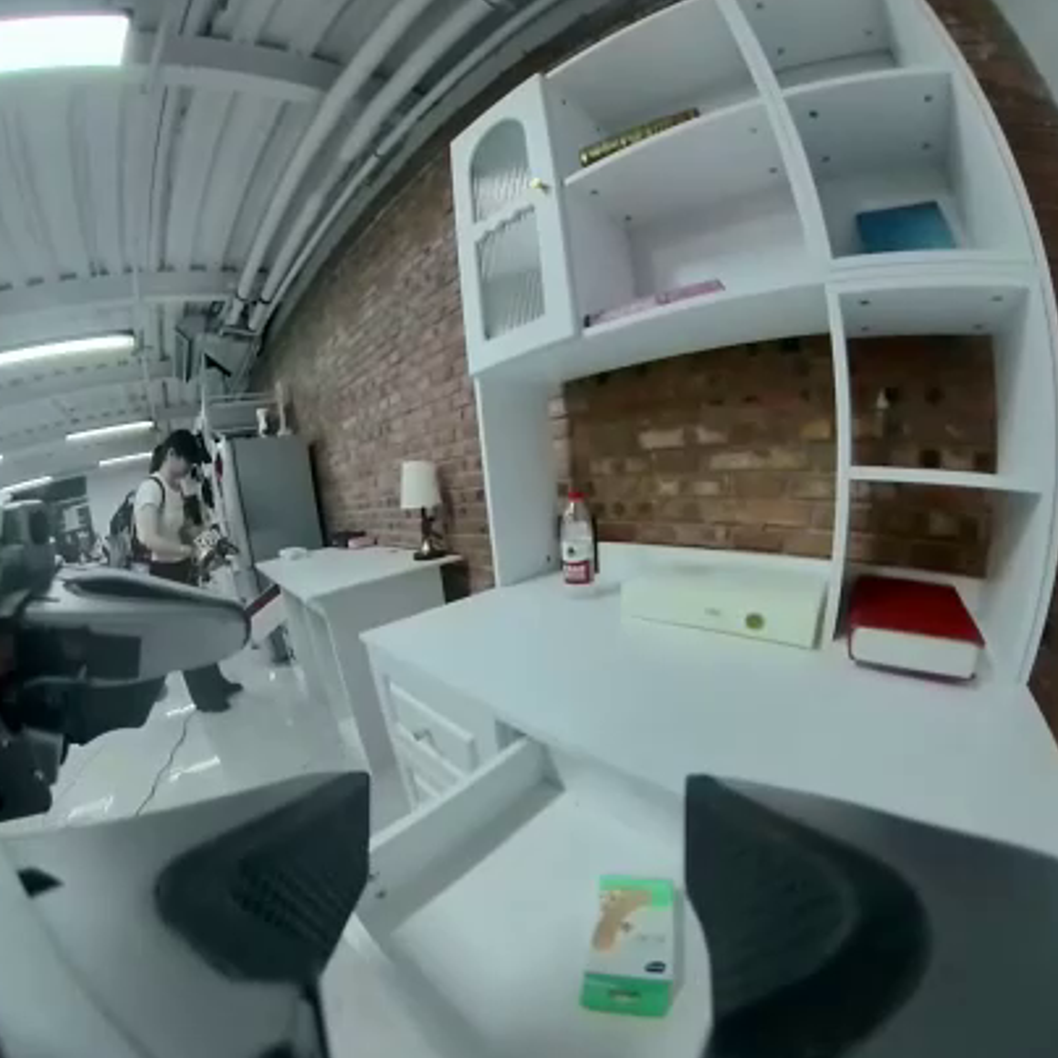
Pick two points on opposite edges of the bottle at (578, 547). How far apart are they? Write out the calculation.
Actual span: about 18.7 cm
Opposite edges: (578, 493), (578, 585)
Span in the image = 585 - 493 = 92 px
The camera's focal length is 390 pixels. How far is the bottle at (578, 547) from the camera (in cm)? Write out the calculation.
Distance from the camera = focal length * actual span / span in the image = 390 * 18.7 / 92 = 79.3 cm
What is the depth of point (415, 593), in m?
1.456
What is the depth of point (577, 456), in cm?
108.3
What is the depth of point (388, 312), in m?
1.562
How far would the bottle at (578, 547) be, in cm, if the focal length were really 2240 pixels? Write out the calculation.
Distance from the camera = focal length * actual span / span in the image = 2240 * 18.7 / 92 = 455.3 cm
